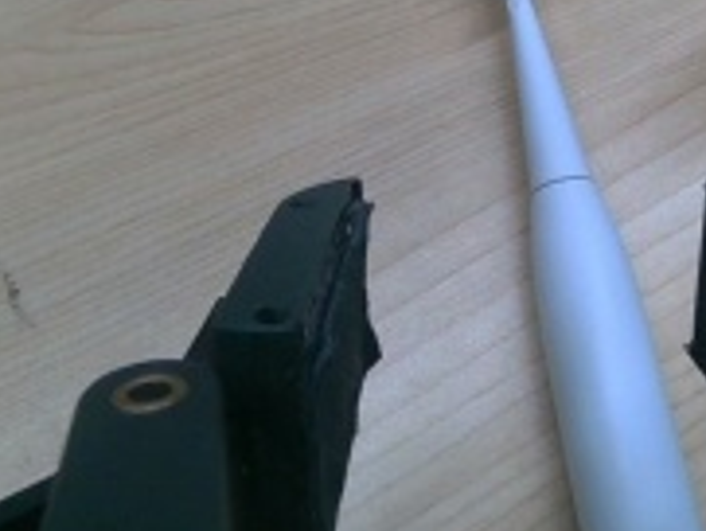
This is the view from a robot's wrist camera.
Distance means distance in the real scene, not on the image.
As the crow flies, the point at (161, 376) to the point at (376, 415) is 130 mm.
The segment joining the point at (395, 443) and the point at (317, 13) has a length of 119 mm.
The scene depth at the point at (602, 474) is 176 mm.
